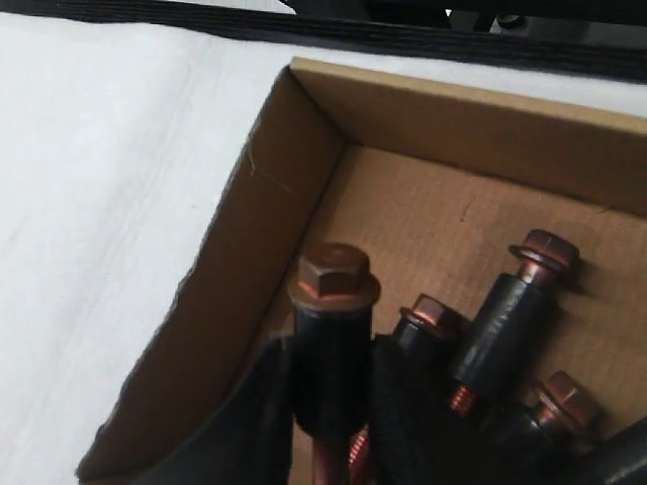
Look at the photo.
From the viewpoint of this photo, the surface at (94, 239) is 259 mm away.
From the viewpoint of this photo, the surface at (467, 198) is 176 mm away.
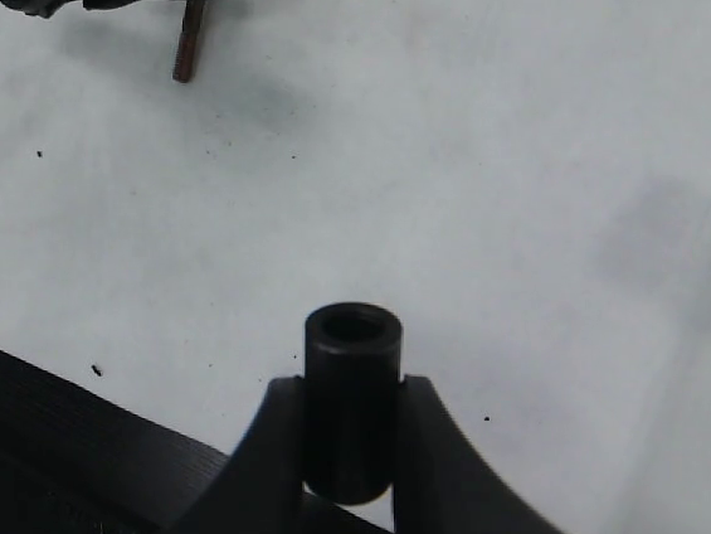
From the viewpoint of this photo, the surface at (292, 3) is 337 mm away.
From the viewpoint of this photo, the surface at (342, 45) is 328 mm away.
